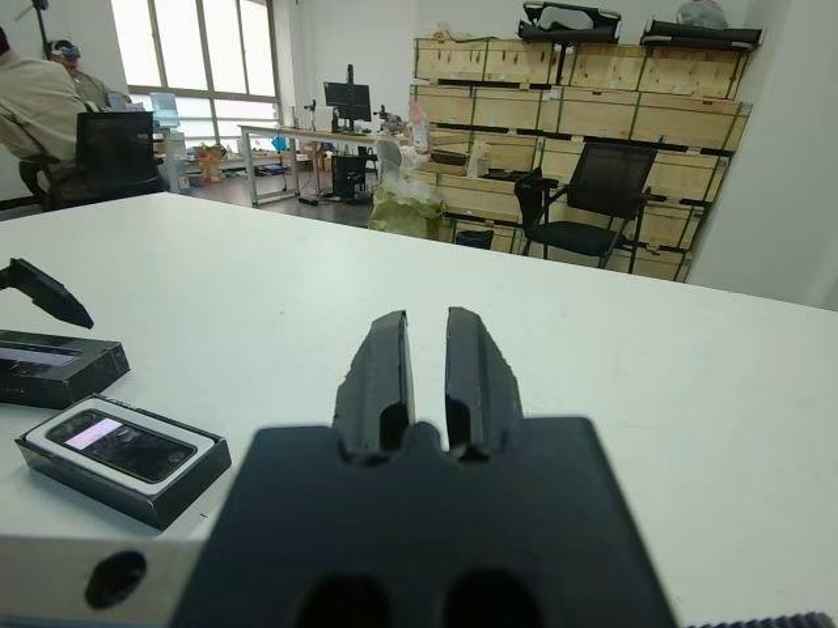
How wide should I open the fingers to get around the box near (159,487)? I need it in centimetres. 5.4
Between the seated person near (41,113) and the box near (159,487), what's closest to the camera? box
